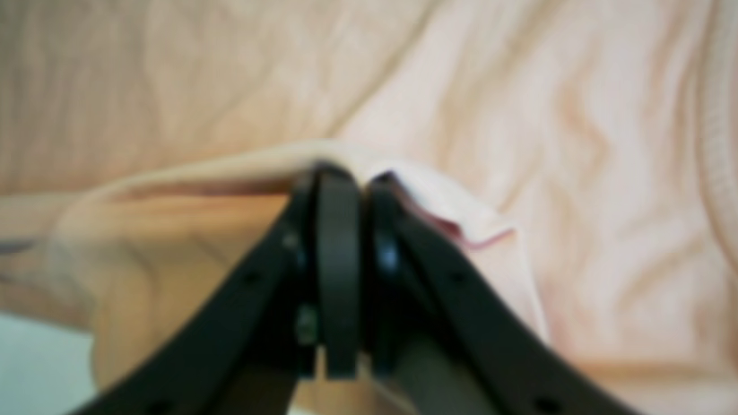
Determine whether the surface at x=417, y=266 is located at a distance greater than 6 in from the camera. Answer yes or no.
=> no
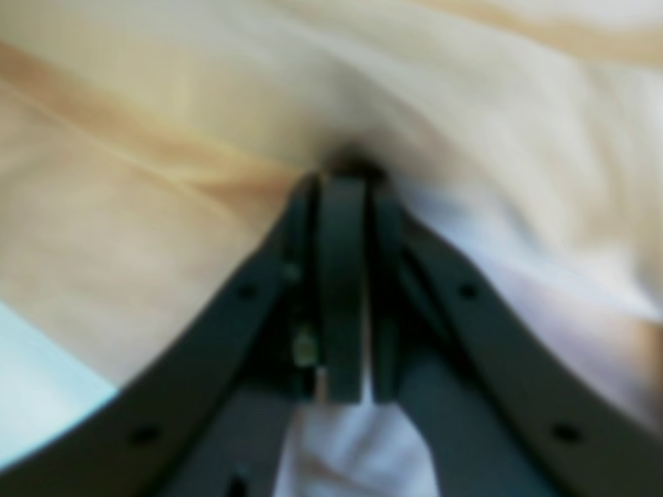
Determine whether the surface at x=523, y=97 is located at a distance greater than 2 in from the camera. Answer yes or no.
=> yes
